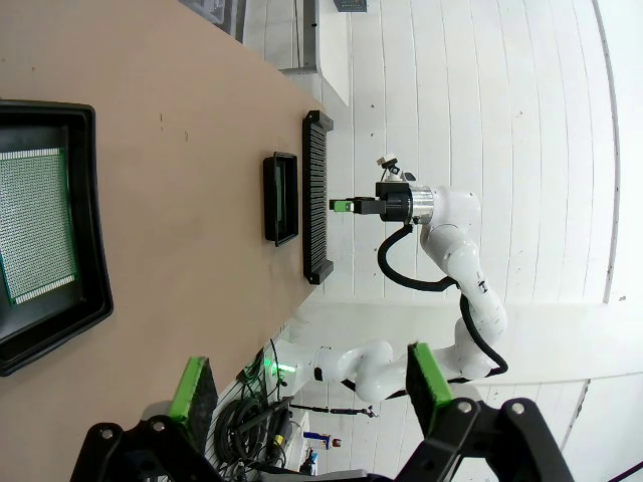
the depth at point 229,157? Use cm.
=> 56.3 centimeters
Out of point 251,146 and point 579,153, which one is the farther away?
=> point 579,153
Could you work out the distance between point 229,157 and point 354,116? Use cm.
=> 162.0 centimeters
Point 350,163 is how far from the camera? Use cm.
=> 207.4 centimeters
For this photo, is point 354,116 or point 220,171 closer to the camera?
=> point 220,171
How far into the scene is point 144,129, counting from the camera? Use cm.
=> 36.1 centimeters
